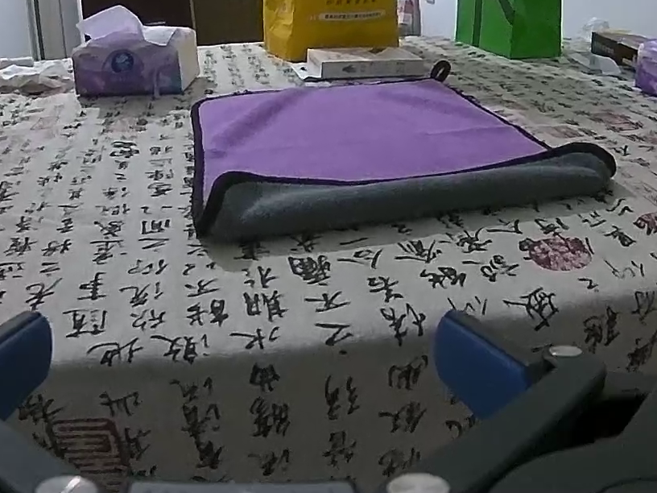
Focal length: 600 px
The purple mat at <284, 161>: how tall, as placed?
Its top is 3 cm up.
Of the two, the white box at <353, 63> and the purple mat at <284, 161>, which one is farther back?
That's the white box.
